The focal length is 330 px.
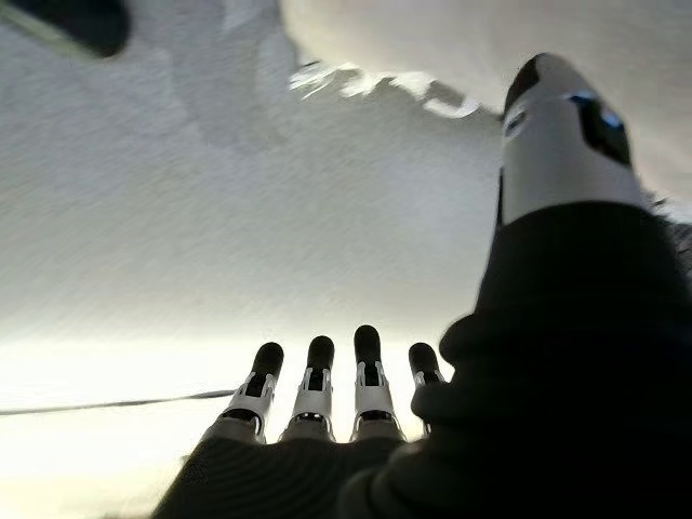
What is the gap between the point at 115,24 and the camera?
0.248m

